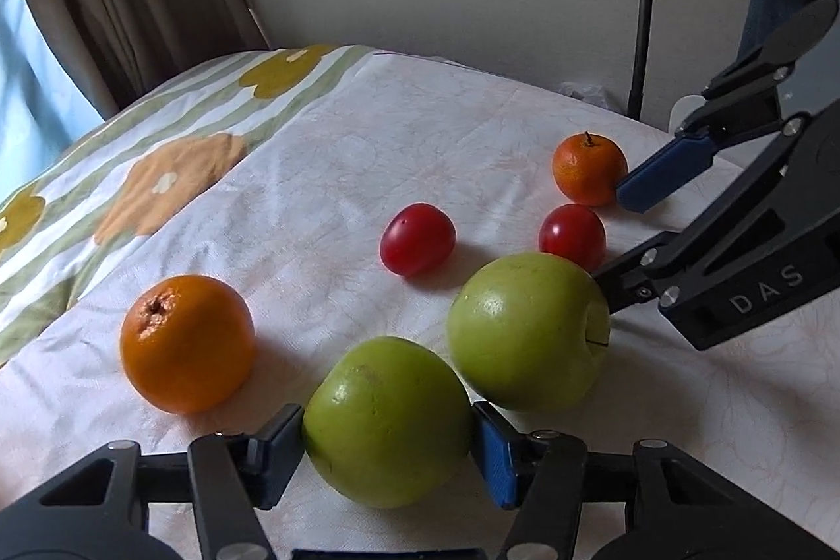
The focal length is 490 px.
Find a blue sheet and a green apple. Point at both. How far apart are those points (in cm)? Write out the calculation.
Blue sheet: at (14, 117), depth ≈ 106.5 cm
Green apple: at (388, 420), depth ≈ 12.0 cm
Offset in the image plane ≈ 124.7 cm
Depth offset = 106.5 - 12.0 = 94.5 cm
Total distance = √(offset in the image plane² + depth offset²) = √(124.7² + 94.5²) = 156.5 cm
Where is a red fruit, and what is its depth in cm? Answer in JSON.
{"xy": [571, 233], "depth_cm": 18.7}
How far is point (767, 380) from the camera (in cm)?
14.5
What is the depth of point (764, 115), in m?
0.133
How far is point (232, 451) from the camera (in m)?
0.106
